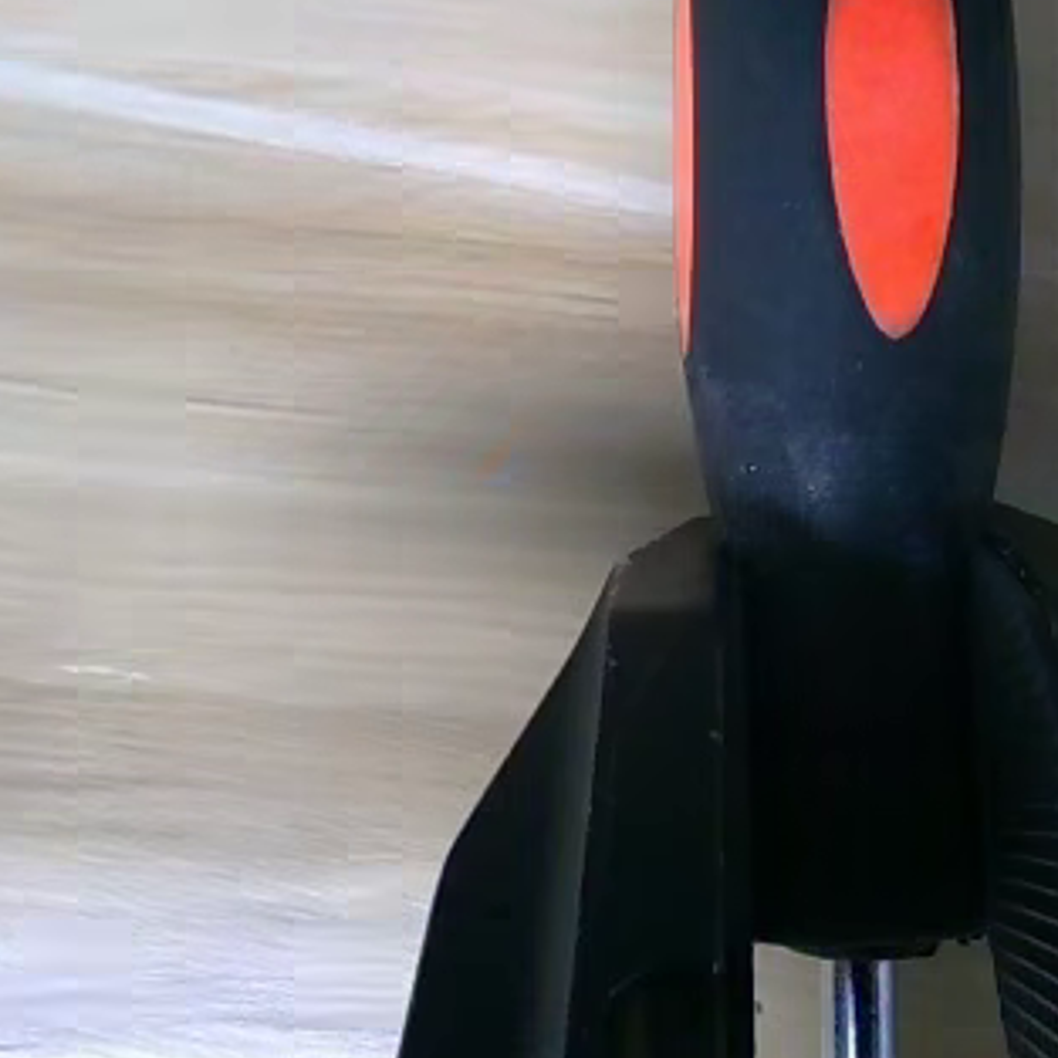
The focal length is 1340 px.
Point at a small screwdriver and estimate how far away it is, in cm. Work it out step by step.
Location: (853, 130)
Edges: (704, 474), (992, 474)
Apparent size = 992 - 704 = 288 px
Real size: about 1.9 cm
Depth = focal length * real size / apparent size = 1340 * 1.9 / 288 = 8.8 cm
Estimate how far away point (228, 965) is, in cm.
10.7
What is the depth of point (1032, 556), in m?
0.085
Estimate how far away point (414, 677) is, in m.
0.111
